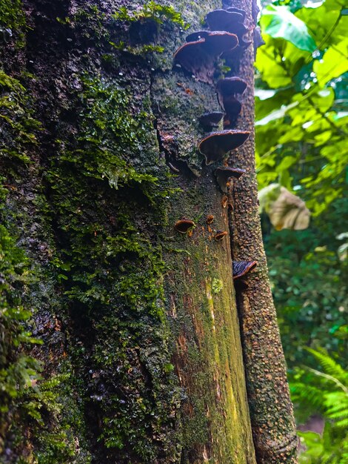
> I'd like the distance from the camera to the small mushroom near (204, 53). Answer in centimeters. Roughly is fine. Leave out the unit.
50
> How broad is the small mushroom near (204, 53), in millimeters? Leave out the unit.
66
